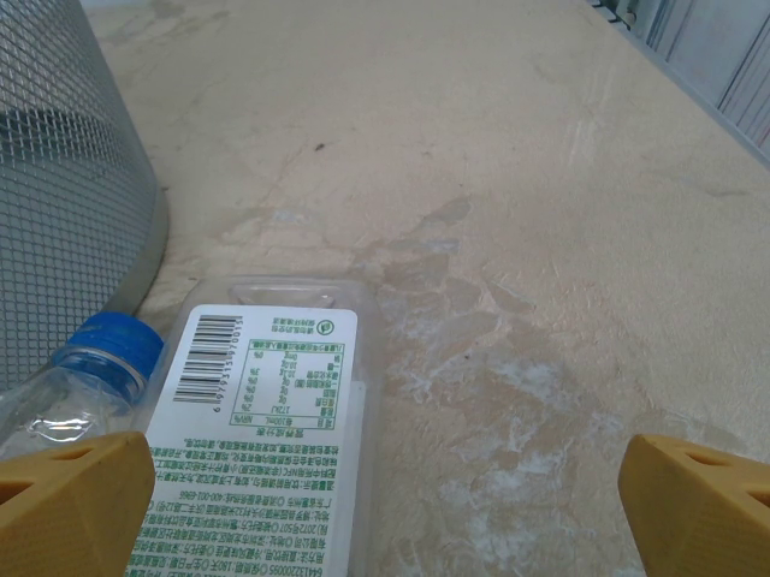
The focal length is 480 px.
A vertical line sweeps across the photo from left to right. Which does it reach last, the white printed label seen at (266,434) or the blue cap seen at (122,338)?
the white printed label
If the blue cap seen at (122,338) is the target, which direction of camera turn would worsen the aim, right or left?
right
Sorting by position in the frame with the highest in the image listed first, which of the white printed label seen at (266,434) or the blue cap seen at (122,338) comes first?
the blue cap
